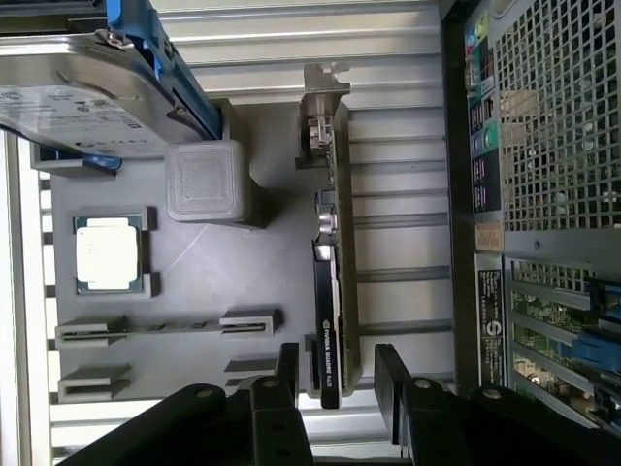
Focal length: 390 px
estimated depth of pixel column 408, row 47 - 28 cm
extra depth of the processor located at column 110, row 254 over the gpu located at column 330, row 321 - 6 cm
the memory stick located at column 147, row 329 distance to camera - 27 cm
viewer distance to pixel column 83, row 137 - 22 cm
depth reading for pixel column 404, row 356 - 28 cm
depth at pixel column 243, row 81 - 28 cm
